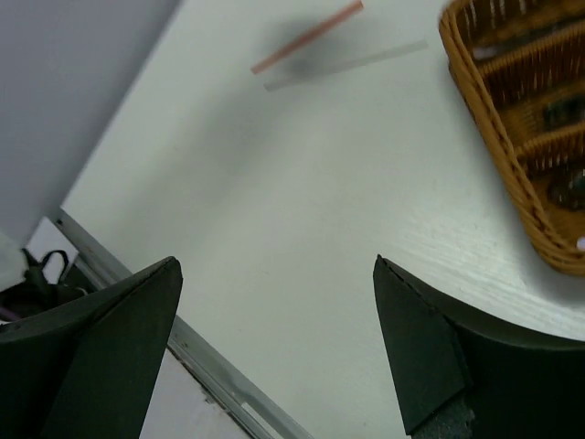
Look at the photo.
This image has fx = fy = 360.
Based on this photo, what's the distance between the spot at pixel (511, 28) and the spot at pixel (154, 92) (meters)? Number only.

0.607

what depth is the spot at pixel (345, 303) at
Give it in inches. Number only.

14.4

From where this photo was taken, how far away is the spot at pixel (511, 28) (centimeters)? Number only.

36.6

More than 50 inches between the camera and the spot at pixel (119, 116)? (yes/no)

no

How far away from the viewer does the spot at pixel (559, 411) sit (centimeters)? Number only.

5.1

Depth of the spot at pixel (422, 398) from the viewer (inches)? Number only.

3.7

